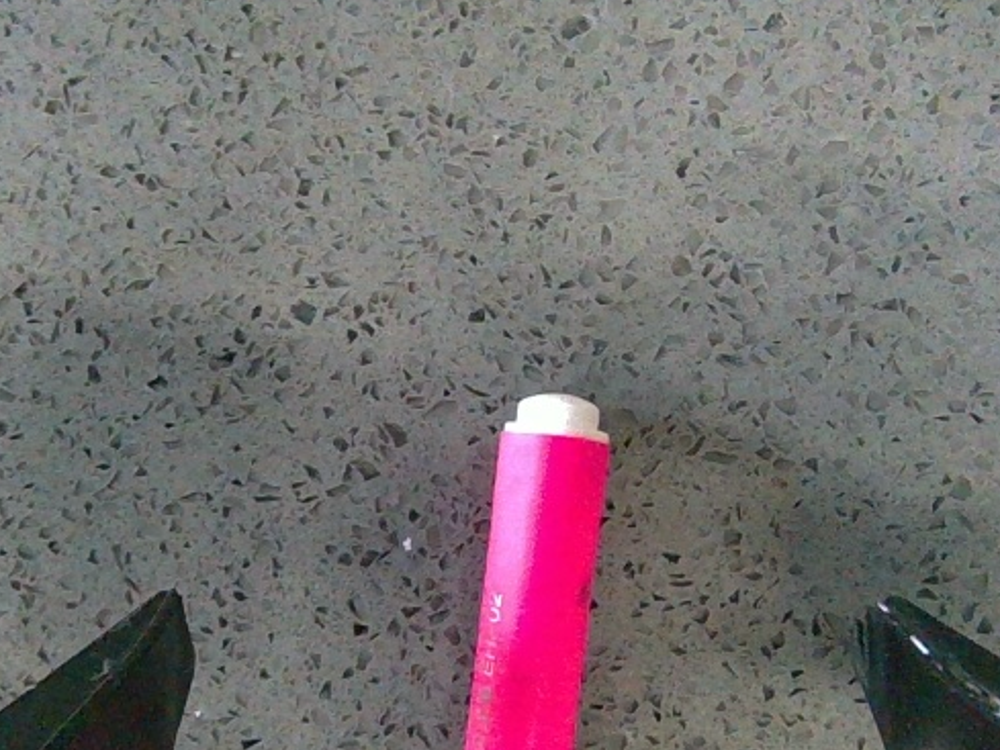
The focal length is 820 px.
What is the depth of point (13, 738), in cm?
7.1
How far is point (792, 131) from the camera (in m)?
0.120
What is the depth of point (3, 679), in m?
0.125
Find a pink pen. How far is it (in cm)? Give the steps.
Position in the image: (551, 479)
Edge pixels: (477, 652), (581, 665)
Span in the image = sqrt((581 - 477)^2 + (665 - 652)^2) = 105 px
Physical span ≈ 1.4 cm
Distance = focal length * physical span / span in the image = 820 * 1.4 / 105 = 10.9 cm
